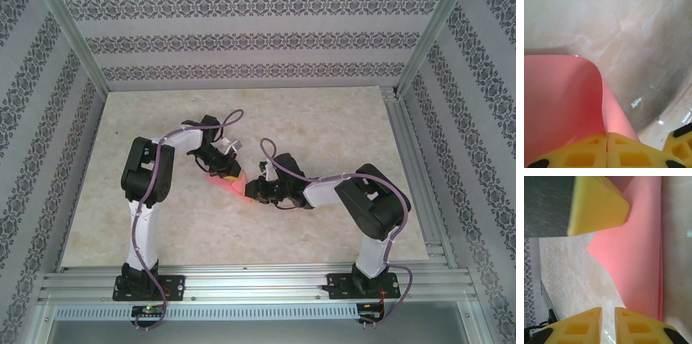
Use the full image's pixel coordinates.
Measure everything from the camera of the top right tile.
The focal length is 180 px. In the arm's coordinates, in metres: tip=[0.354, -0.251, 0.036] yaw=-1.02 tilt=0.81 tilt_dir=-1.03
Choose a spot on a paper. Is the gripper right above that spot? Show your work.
Paper: at (530, 100)
Going straight down, the gripper lands at: (585, 124)
Gap right in the picture ≈ -0.027 m
Gap up in the picture ≈ 0.031 m
Picture right, in the arm's axes = (cos(yaw), sin(yaw)) = (cos(-1.02), sin(-1.02)) = (0.523, -0.852)
Picture up, in the arm's axes = (-sin(yaw), cos(yaw)) = (0.852, 0.523)
Move = gap right × picture right + gap up × picture up = -0.027 × (0.523, -0.852) + 0.031 × (0.852, 0.523) = (0.012, 0.039) m
New position = tip + move = (0.354, -0.251) + (0.012, 0.039) = (0.366, -0.212) m
Distance to move = √(0.012² + 0.039²) = 0.041 m
Lined up (within 0.02 m)? 0.041 ≥ 0.02, so no
